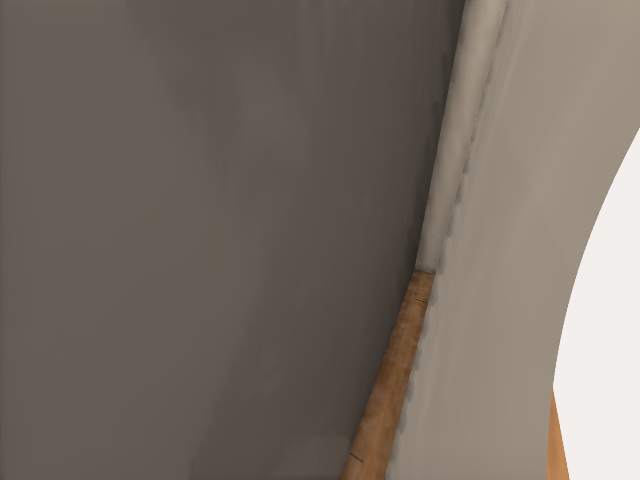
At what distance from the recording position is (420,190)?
2.416 feet

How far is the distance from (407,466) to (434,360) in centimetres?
3.8

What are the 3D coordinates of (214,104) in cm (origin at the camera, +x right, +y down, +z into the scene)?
(-4.3, -5.5, 9.7)

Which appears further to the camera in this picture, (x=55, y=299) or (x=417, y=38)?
(x=417, y=38)

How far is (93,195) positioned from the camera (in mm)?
71

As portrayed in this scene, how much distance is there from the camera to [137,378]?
9.5 centimetres

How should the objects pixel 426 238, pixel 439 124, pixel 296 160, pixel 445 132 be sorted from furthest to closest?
pixel 426 238
pixel 445 132
pixel 439 124
pixel 296 160

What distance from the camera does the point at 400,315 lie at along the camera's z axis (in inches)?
40.15

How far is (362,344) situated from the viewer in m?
0.482

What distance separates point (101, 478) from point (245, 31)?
188 millimetres

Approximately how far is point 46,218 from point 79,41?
0.154ft

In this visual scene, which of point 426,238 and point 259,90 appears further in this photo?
point 426,238

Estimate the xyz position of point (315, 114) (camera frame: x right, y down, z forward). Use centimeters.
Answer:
(-0.3, -8.4, 16.1)

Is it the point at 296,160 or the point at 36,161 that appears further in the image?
the point at 296,160

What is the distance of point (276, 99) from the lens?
0.127 meters

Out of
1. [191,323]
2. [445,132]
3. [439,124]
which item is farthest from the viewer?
[445,132]

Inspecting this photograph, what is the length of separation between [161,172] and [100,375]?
0.243 feet

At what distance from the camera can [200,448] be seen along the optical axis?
0.136 meters

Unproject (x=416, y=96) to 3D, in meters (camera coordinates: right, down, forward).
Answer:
(0.164, -0.244, 0.407)

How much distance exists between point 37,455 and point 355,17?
278mm

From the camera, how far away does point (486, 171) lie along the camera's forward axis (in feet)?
0.242

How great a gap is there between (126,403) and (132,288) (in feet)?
0.157

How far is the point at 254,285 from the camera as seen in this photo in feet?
0.477
